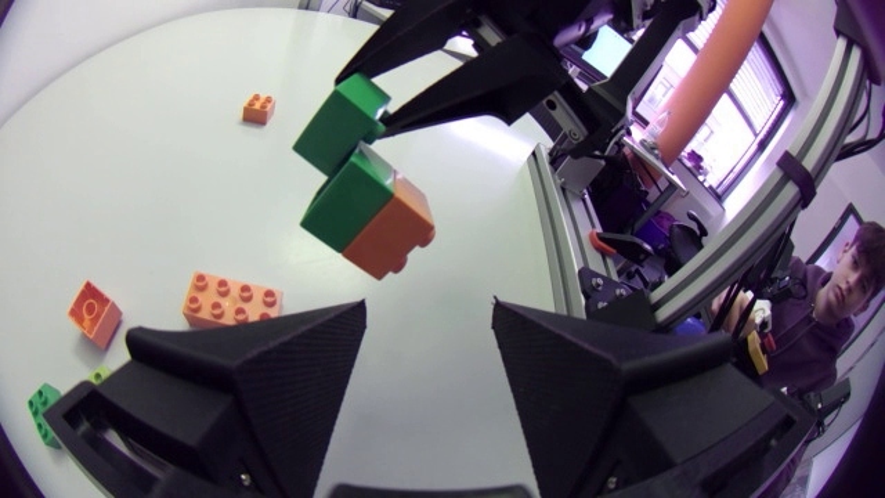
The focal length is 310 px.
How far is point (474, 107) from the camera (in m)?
0.143
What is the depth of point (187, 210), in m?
0.202
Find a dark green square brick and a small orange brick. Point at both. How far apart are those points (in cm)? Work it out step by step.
Dark green square brick: at (354, 194), depth ≈ 10.2 cm
Small orange brick: at (259, 104), depth ≈ 30.2 cm
Gap in the image plane ≈ 21.1 cm
Depth gap = 30.2 - 10.2 = 20.0 cm
Distance = √(gap in the image plane² + depth gap²) = √(21.1² + 20.0²) = 29.1 cm
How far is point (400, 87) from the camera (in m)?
0.518
